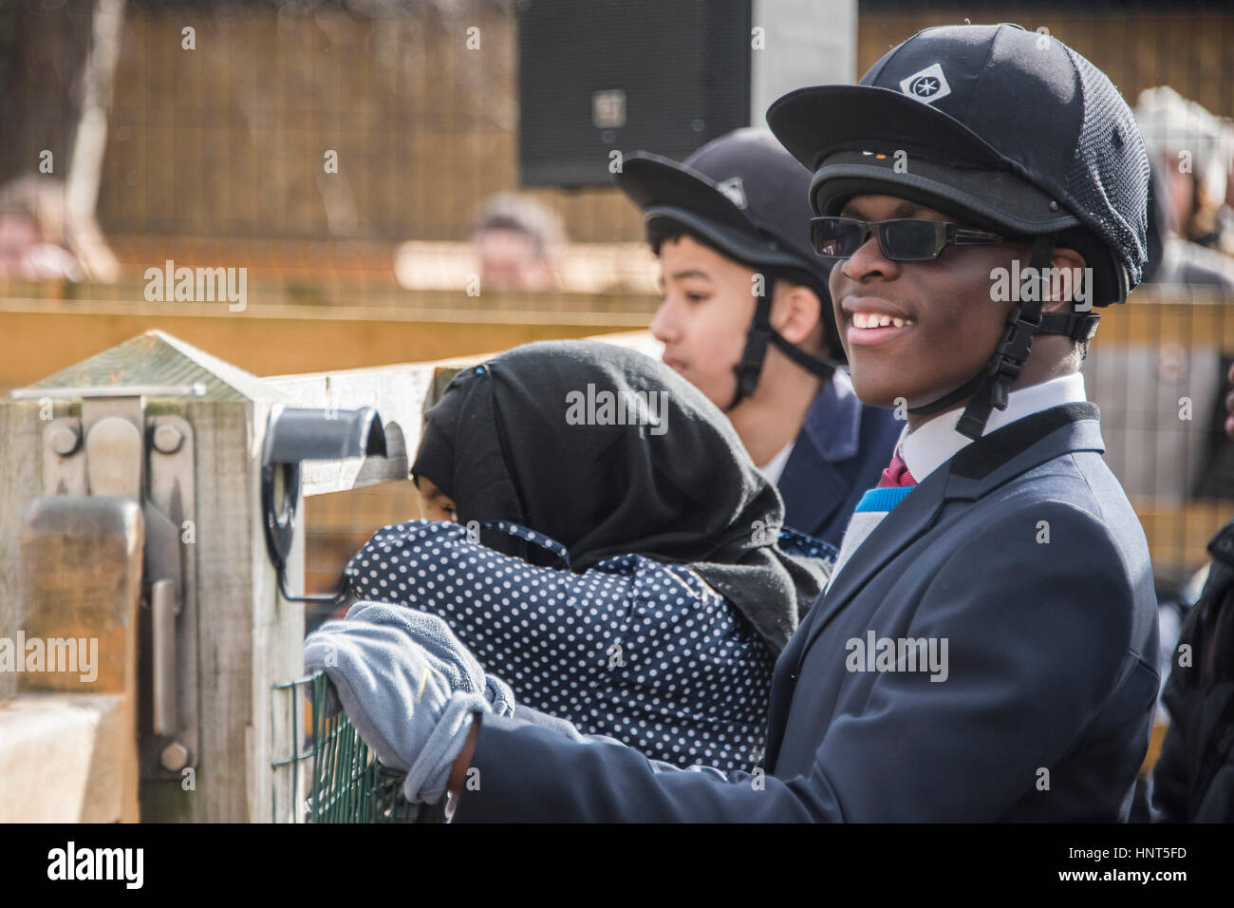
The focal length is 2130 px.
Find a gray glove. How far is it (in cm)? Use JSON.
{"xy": [399, 698], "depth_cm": 132.8}
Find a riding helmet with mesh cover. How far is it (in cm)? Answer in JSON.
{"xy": [990, 164], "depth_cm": 143.0}
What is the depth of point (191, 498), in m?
1.321
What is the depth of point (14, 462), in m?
1.320
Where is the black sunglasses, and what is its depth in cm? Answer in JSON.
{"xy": [893, 237], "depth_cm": 144.2}
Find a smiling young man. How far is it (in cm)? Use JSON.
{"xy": [971, 488], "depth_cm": 141.3}
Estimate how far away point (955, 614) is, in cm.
130.5
